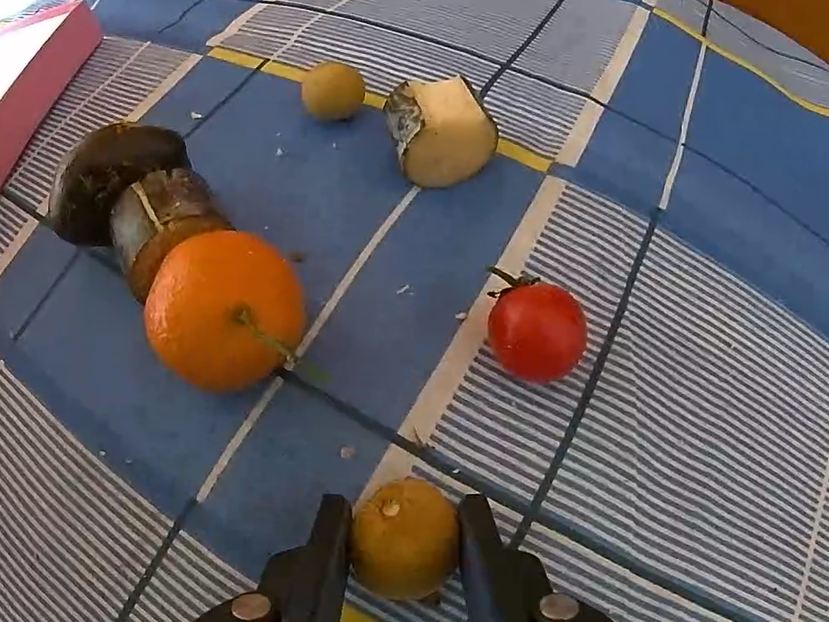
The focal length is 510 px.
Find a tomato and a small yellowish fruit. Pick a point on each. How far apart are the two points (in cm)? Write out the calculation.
Tomato: at (537, 330), depth: about 12.4 cm
Small yellowish fruit: at (406, 550), depth: about 10.5 cm
Offset across the image: about 5.9 cm
Depth offset = 12.4 - 10.5 = 1.9 cm
Straight-line distance = sqrt(offset across the image^2 + depth offset^2) = sqrt(5.9^2 + 1.9^2) = 6.2 cm
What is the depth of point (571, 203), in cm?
15.9
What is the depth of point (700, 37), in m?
0.200
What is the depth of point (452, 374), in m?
0.140
